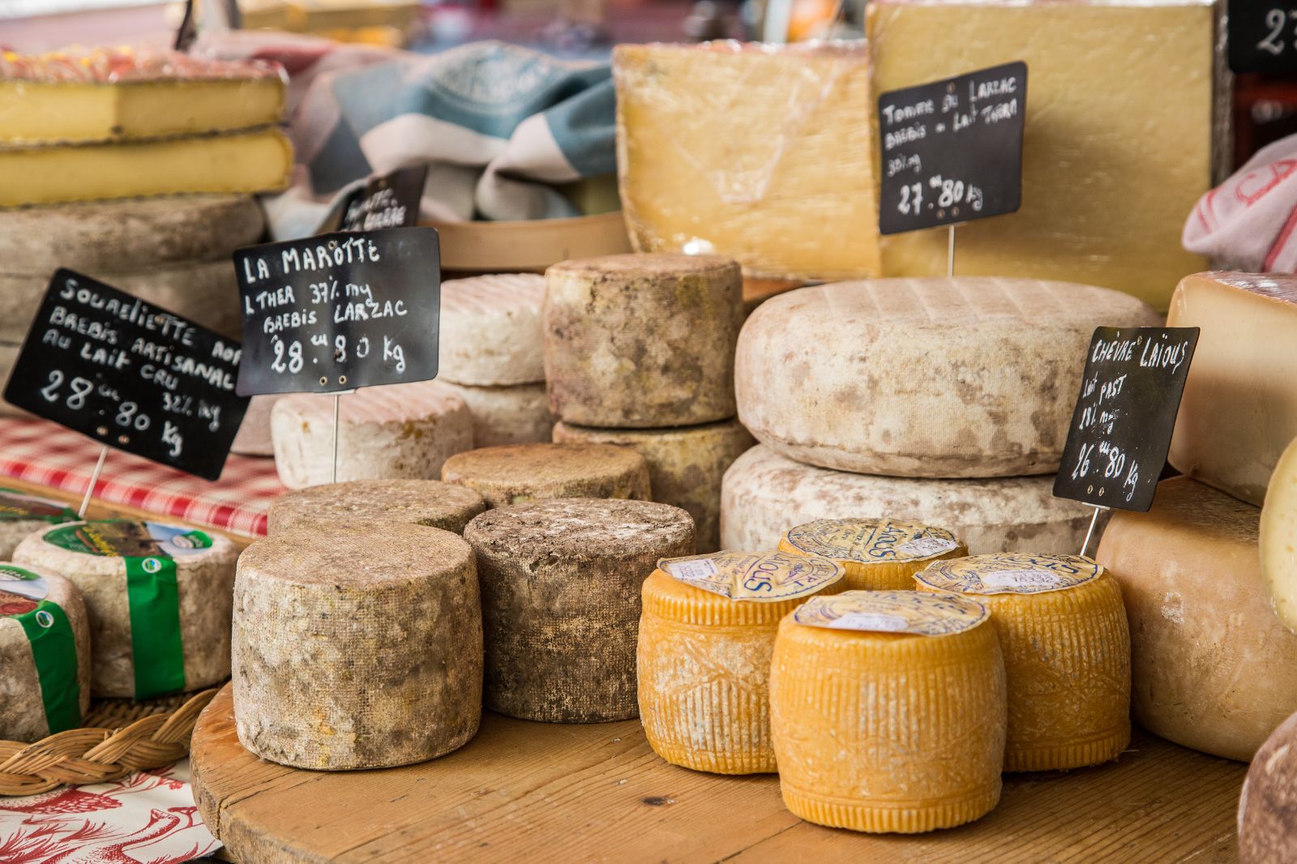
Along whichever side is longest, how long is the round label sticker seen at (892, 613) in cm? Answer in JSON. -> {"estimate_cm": 8.3}
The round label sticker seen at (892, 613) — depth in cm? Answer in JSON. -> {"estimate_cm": 88.5}
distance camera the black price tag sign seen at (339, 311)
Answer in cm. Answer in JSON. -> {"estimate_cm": 115.8}
